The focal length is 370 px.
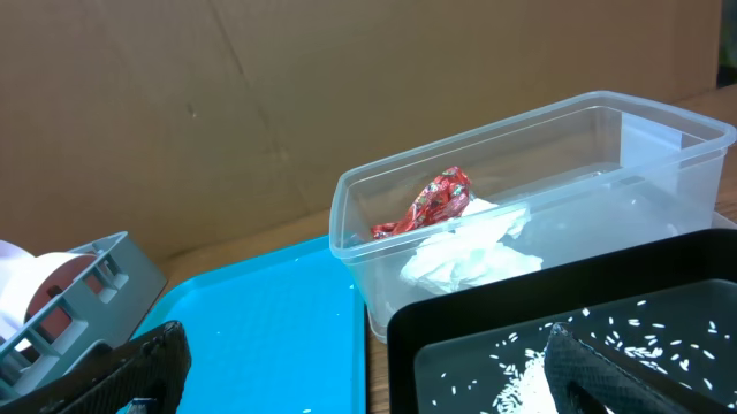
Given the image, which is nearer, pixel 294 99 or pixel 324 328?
pixel 324 328

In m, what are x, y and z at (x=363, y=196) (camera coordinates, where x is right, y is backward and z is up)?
(-0.002, -0.455, 0.011)

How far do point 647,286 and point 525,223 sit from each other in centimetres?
10.4

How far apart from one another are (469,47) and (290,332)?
44.4 cm

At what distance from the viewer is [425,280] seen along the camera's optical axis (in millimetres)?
319

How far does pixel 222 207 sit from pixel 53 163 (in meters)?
0.279

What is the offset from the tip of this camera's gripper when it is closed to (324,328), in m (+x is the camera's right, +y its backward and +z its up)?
(-0.042, -0.285, -0.090)

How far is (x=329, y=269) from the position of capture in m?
0.477

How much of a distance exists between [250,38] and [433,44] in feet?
0.843

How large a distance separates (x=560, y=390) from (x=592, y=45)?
1.918 ft

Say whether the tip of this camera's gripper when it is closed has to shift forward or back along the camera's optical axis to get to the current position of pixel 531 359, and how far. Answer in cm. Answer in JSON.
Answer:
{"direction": "forward", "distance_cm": 17.6}

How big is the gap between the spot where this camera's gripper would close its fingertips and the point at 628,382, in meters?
0.055

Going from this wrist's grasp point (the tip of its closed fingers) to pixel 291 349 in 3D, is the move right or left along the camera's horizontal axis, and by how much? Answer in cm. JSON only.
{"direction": "left", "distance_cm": 7.2}

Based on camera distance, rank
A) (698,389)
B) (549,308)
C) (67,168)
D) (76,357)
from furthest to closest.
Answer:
(67,168) → (76,357) → (549,308) → (698,389)

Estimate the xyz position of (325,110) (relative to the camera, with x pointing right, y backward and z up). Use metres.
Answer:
(-0.061, -0.567, 0.143)

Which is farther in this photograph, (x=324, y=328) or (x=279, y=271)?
(x=279, y=271)

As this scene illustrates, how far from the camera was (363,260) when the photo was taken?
0.302 m

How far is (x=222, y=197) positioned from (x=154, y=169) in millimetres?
116

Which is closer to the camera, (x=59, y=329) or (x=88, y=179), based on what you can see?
(x=59, y=329)

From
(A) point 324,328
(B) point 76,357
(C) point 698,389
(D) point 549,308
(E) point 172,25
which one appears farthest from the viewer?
(E) point 172,25

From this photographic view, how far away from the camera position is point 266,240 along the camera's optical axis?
0.624 m

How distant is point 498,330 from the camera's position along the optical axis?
30.4cm

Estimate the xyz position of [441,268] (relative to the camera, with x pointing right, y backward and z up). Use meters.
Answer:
(0.064, -0.313, -0.053)

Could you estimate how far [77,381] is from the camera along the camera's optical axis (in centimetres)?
6.3

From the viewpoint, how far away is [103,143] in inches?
23.25

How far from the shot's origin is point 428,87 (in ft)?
1.811

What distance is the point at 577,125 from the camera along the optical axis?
1.418ft
